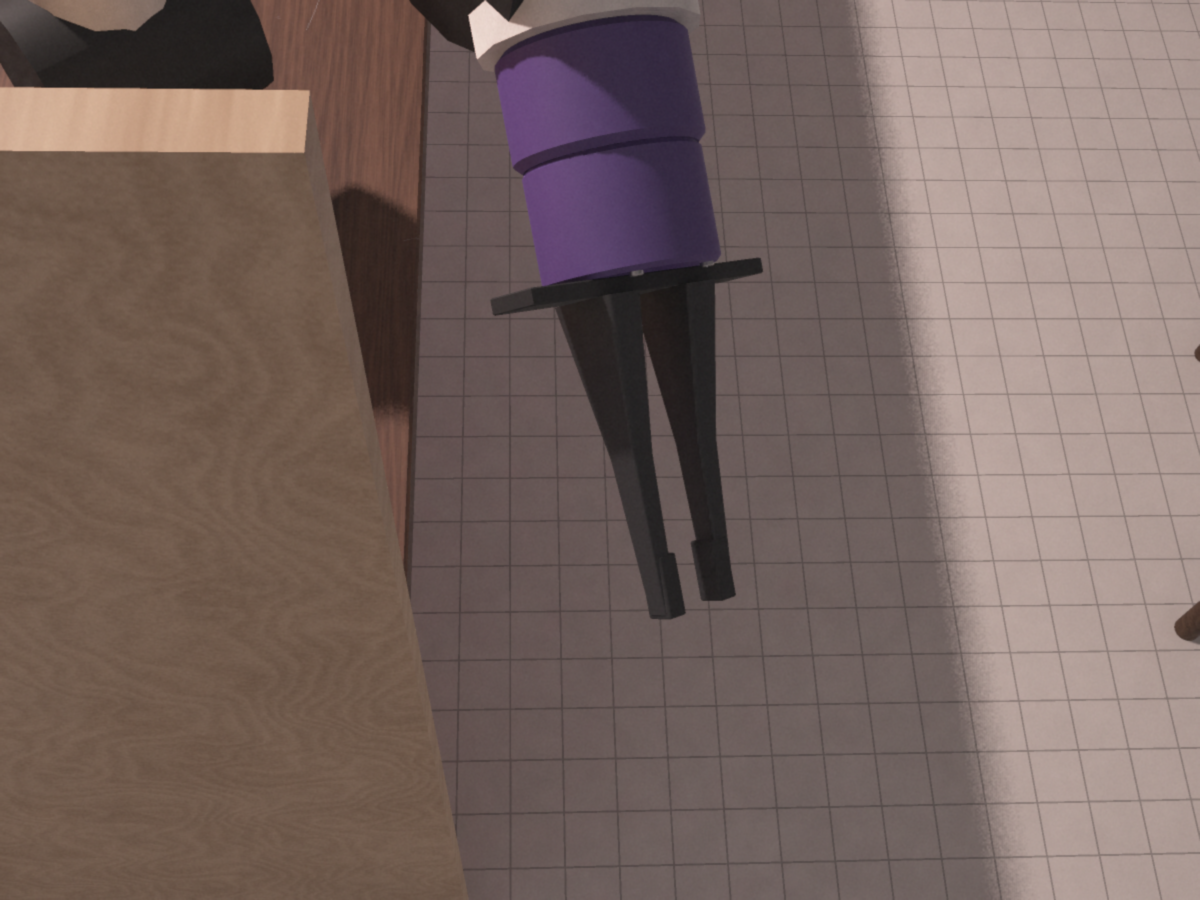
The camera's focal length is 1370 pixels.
Q1. Q: distance between the spot at 813,548 and the spot at 161,38 in inches? Number only.
A1. 41.3

Q2. Q: distance between the spot at 260,86 and the spot at 251,64 in inches? Number only.
A2. 0.9

Q3. Q: distance between the spot at 848,423 and the spot at 128,19 in inches? Number only.
A3. 44.4

Q4. How far from the camera would you say the spot at 128,19 is in inches? Number only.
A4. 26.7

Q5. How far into the scene is the spot at 260,86, counting from the camera in inches? Number only.
A5. 29.5

Q6. What distance separates the spot at 813,548 from the camera in inches? Number only.
A6. 62.0

Q7. Range to the spot at 161,38 in inches? Number only.
A7. 27.2

